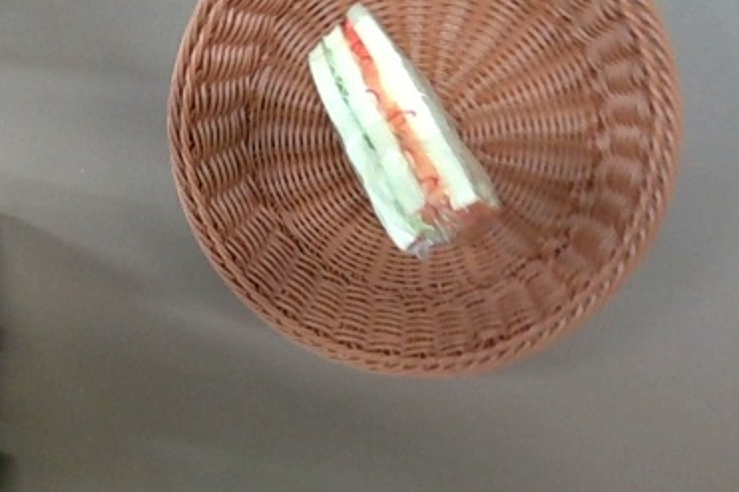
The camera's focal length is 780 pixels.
(1) With only a small cloth at hand, which would be easier to cover completely, the sandwich or the basket near (570, 80)?
Solution: the sandwich
(2) If a claw at its widest opening fit the sandwich with no room to spare, could it pick up the basket near (570, 80)?
Solution: no
